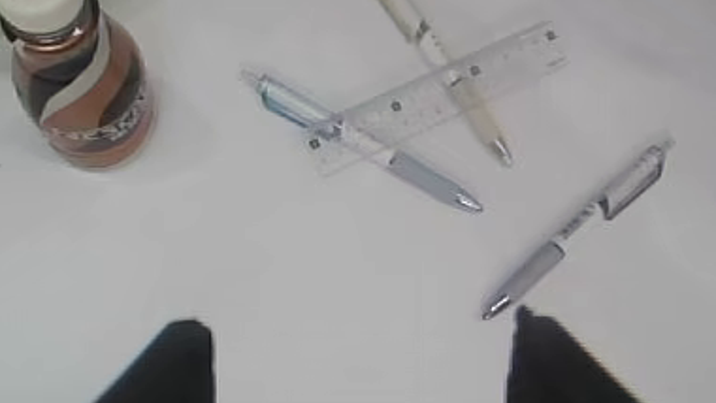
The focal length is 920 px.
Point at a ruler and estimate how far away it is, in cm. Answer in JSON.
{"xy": [519, 59], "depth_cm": 52.8}
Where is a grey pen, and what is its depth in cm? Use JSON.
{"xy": [643, 172], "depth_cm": 50.8}
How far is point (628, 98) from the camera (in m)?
0.528
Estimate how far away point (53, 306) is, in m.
0.465
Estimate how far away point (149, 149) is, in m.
0.494
